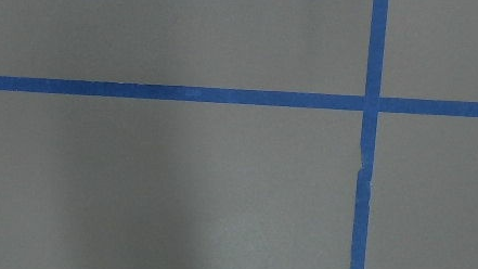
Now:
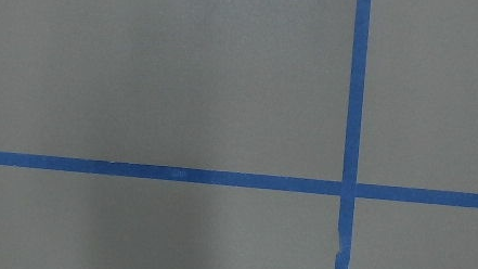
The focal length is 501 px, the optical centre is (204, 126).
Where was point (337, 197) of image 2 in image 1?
[360, 112]
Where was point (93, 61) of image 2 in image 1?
out of view
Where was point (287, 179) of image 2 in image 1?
[307, 95]
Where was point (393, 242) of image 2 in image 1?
[418, 156]
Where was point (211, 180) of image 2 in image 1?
[227, 99]
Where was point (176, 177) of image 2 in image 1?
[189, 96]
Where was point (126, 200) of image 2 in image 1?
[137, 122]
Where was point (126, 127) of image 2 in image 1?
[133, 44]
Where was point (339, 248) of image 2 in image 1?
[362, 165]
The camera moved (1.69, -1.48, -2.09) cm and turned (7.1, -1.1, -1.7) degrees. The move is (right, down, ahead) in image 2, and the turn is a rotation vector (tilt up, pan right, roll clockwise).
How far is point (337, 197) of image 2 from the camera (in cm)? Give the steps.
In image 1: (360, 112)
Lens distortion: small
Corrected for the turn = (360, 112) rotated by (-7.1, 1.1, 1.7) degrees = (371, 179)
Shift in x = 371 - 337 = 34 px
Pixels from centre = 371 - 204 = 167 px
Depth = (focal length * move right - pixels from centre * move ahead) / shift = (501 * 1.69 - 167 * (-2.09)) / 34 = (846.69 - (-349.03)) / 34 = 1195.72 / 34 = 35.2 cm
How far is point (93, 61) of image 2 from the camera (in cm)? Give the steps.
In image 1: out of view, so can't triangulate
Depth: about 36.9 cm
